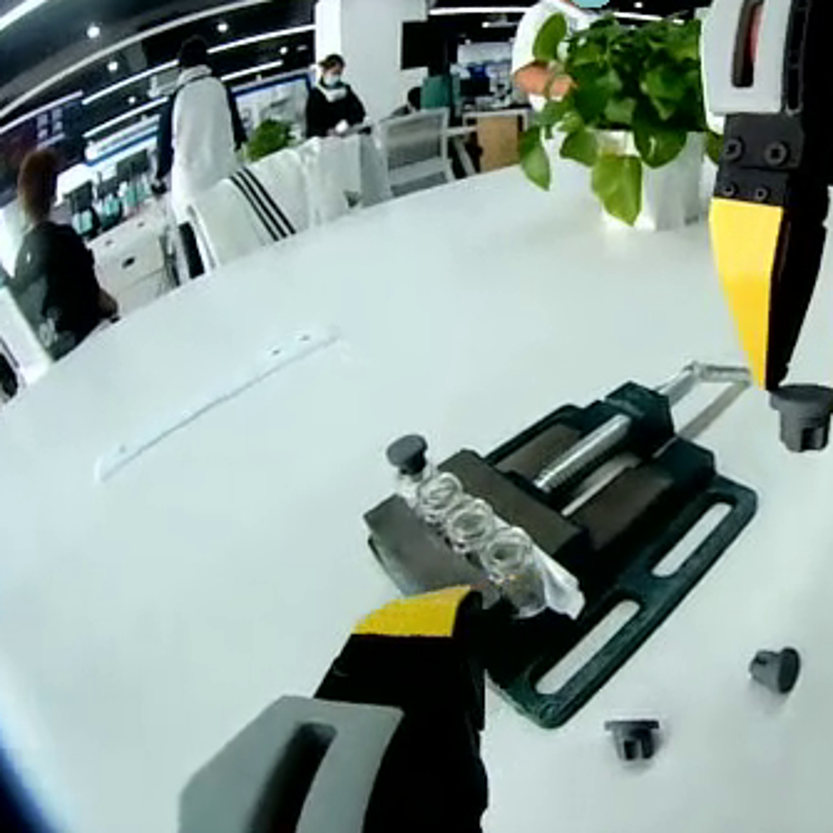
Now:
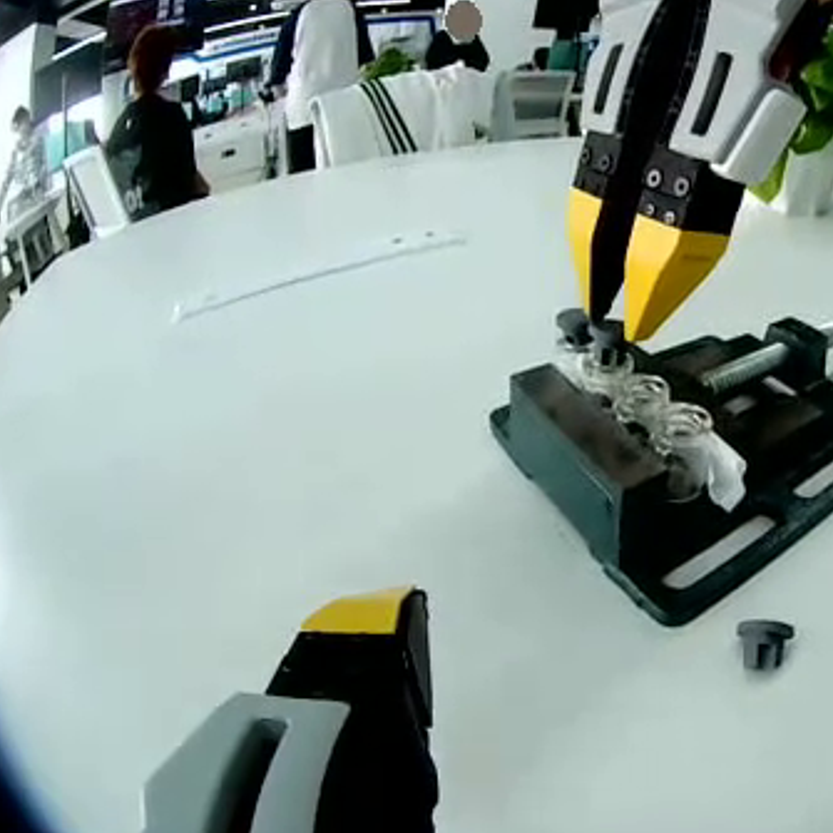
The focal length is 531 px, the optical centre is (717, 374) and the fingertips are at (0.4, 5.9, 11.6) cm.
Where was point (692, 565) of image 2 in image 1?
[561, 666]
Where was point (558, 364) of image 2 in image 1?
[402, 493]
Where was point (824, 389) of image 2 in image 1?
[674, 450]
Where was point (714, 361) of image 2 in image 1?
[555, 449]
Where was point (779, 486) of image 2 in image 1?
[636, 569]
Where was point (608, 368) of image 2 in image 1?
[437, 498]
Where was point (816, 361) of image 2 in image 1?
[664, 422]
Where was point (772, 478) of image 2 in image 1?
[626, 563]
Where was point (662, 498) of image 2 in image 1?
[513, 615]
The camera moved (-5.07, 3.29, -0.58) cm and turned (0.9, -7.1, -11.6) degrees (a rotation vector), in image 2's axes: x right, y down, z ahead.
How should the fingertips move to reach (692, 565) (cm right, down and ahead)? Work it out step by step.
Same point in image 1: (561, 666)
Lens distortion: too large to triangulate
Depth by eye ≈ 18.8 cm
Right of the camera ≈ -0.9 cm
Down from the camera ≈ 7.1 cm
Offset = (right, down, depth) - fingertips = (-0.9, 7.1, 18.8) - (0.4, 5.9, 11.6) = (-1.3, 1.2, 7.2) cm
Between the fingers? no
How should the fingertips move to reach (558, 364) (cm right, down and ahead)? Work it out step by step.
Same point in image 1: (402, 493)
Lens distortion: too large to triangulate
Depth by eye ≈ 21.1 cm
Right of the camera ≈ -6.5 cm
Down from the camera ≈ -0.4 cm
Offset = (right, down, depth) - fingertips = (-6.5, -0.4, 21.1) - (0.4, 5.9, 11.6) = (-6.9, -6.3, 9.5) cm
Between the fingers? no
